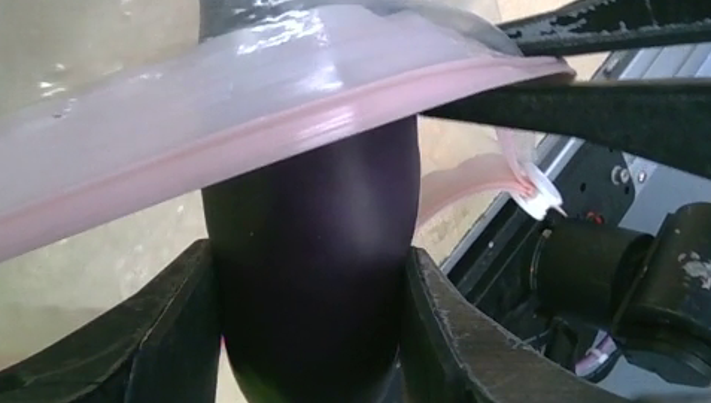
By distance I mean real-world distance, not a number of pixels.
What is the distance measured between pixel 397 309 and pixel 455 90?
45 mm

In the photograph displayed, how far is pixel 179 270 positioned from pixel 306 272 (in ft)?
0.080

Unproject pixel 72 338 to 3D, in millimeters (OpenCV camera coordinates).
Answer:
(-40, 19, 91)

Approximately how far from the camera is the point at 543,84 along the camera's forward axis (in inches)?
4.77

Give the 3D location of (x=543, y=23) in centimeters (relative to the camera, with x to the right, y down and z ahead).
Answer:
(3.4, -3.3, 11.6)

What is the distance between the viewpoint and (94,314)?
0.837 feet

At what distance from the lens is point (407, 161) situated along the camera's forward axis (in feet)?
0.409

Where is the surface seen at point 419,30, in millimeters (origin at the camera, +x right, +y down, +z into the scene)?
(12, -31, 116)

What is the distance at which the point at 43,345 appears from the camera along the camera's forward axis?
245 mm

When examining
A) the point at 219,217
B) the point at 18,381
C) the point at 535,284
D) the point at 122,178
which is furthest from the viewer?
the point at 535,284

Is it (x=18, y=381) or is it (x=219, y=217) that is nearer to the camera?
(x=18, y=381)

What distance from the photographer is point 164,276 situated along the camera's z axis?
4.68 inches

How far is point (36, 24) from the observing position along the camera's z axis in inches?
7.62

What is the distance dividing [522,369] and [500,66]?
5.8 cm

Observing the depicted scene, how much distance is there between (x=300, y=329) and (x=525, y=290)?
304mm

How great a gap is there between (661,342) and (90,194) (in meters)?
0.298

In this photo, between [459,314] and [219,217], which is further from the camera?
[219,217]

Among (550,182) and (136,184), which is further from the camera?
(550,182)

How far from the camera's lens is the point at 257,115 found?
0.342 ft

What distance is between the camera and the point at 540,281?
396 mm

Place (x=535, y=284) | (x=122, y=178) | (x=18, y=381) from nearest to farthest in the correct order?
(x=18, y=381) < (x=122, y=178) < (x=535, y=284)

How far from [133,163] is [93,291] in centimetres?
17.2

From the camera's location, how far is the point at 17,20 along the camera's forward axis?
0.193 m
